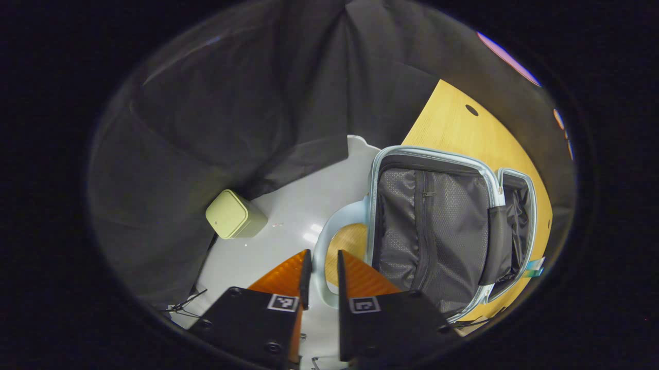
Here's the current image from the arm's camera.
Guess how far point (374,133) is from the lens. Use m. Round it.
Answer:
approx. 0.87 m
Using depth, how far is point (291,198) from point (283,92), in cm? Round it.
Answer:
approx. 65 cm
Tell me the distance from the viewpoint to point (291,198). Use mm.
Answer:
approx. 912 mm
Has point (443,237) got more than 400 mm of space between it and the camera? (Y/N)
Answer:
N
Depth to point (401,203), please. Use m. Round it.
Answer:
approx. 0.19 m
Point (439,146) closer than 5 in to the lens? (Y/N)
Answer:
N
